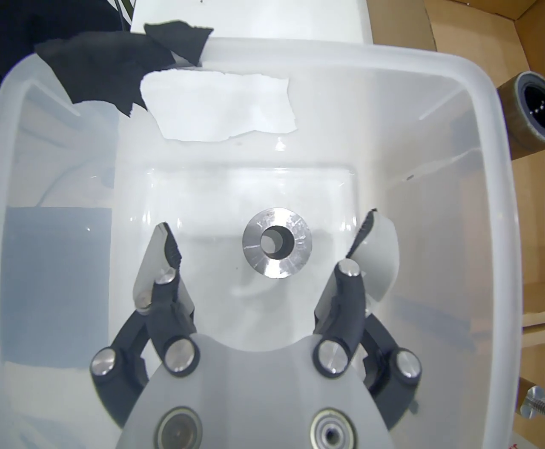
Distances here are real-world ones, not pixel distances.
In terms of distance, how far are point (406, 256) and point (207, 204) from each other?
0.141 meters

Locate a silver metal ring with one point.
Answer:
(276, 242)

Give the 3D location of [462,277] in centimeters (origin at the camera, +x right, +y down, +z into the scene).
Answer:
(8.3, 2.7, 7.9)

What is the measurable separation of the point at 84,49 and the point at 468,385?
0.647 ft

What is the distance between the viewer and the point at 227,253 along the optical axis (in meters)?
0.157

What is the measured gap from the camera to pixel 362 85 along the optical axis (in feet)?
0.270

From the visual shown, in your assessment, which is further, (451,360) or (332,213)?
(332,213)

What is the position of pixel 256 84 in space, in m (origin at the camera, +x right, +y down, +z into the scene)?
(-0.004, -0.054, 0.083)

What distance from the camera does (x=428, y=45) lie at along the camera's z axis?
4.42 inches

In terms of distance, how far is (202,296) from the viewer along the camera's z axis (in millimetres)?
153

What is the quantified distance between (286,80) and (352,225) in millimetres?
119

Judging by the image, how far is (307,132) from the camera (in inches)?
4.76

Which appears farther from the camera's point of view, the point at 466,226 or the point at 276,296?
the point at 276,296

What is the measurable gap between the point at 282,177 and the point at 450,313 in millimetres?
130

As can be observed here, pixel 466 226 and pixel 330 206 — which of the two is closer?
pixel 466 226

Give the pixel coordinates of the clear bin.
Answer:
(489, 170)

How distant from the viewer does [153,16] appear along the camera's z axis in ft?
0.595

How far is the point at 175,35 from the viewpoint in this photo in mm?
66

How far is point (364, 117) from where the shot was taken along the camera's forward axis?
0.105 metres
